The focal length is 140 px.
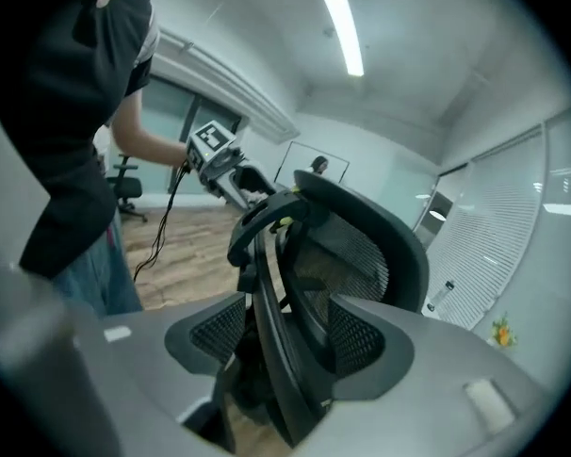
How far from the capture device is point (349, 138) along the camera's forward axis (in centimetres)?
225.3

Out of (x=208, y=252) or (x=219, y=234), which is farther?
(x=219, y=234)

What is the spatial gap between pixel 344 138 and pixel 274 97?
1.55 m

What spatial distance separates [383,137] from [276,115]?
1.92 metres

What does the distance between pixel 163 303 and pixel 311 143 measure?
10.679ft

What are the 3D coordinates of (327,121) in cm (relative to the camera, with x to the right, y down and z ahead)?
(84.4, -215.4, 239.1)

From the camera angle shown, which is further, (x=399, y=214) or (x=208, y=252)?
(x=399, y=214)

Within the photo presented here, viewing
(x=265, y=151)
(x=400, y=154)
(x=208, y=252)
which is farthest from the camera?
(x=265, y=151)

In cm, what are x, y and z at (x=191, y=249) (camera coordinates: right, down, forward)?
(-105.4, 23.6, 142.6)

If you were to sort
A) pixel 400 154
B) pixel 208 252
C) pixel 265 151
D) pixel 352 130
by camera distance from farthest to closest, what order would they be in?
pixel 265 151
pixel 352 130
pixel 400 154
pixel 208 252

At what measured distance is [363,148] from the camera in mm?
2158

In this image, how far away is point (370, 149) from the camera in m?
2.10

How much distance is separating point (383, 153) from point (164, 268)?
339.7cm

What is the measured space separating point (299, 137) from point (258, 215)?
3.23 metres

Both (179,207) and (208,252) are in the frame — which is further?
(179,207)

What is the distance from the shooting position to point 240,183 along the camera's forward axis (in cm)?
32.3

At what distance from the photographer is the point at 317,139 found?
255.0 centimetres

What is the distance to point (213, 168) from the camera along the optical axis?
0.25 meters

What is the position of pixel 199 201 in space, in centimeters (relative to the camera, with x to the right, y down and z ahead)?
(-167.0, -52.7, 248.6)

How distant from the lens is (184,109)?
1.51 meters

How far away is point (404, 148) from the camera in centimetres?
180.4

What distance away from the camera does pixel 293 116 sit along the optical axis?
2679mm

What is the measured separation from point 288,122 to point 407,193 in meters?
2.45
